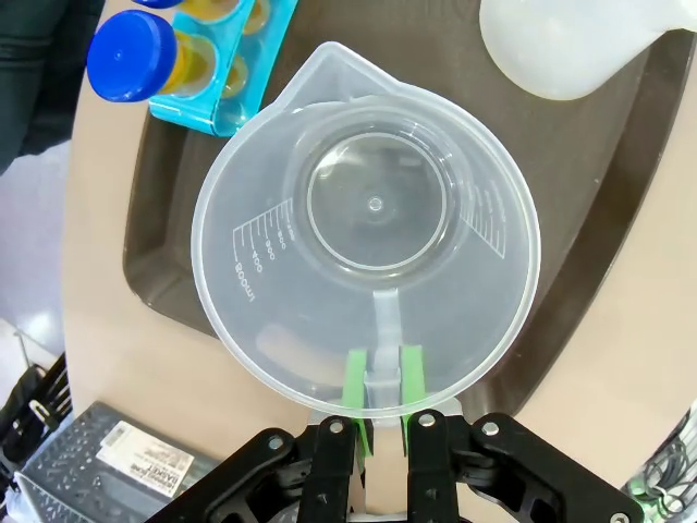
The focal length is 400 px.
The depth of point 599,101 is 19.1 cm.
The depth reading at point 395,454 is 31.0 cm.
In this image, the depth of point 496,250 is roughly 13.0 cm.
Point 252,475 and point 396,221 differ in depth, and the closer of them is point 252,475.
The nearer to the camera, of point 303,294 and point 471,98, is point 303,294.
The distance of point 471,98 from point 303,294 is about 14.2 cm.
